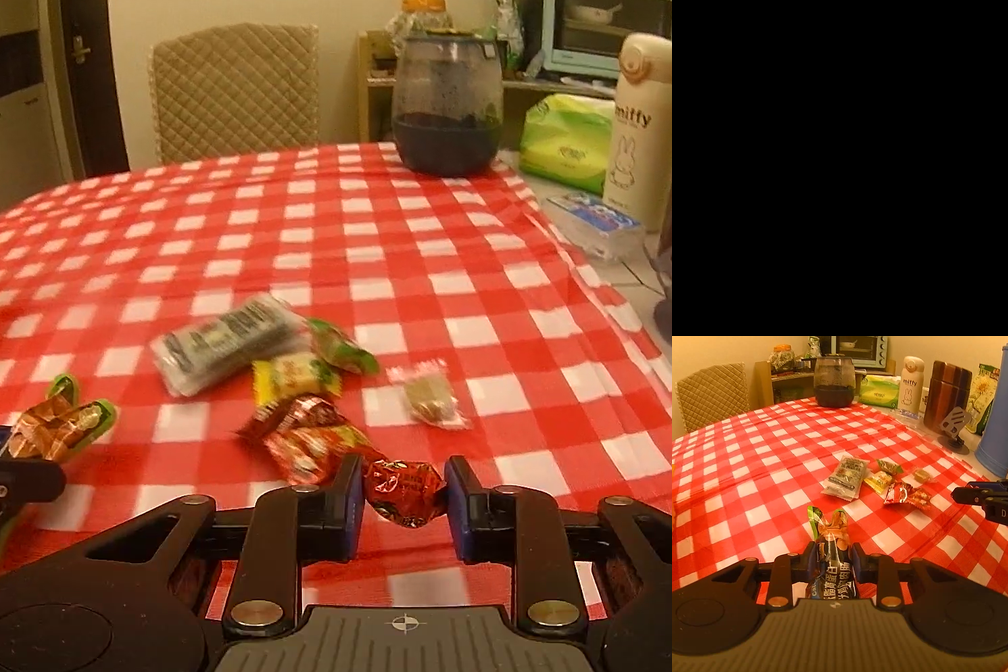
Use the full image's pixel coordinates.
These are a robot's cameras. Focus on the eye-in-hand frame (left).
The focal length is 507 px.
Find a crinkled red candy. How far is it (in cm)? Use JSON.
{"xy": [406, 491], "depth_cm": 12.1}
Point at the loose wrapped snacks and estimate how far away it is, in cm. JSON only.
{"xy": [298, 379], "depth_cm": 25.5}
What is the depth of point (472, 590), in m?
0.171
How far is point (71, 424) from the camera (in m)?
0.192
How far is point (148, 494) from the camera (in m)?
0.203
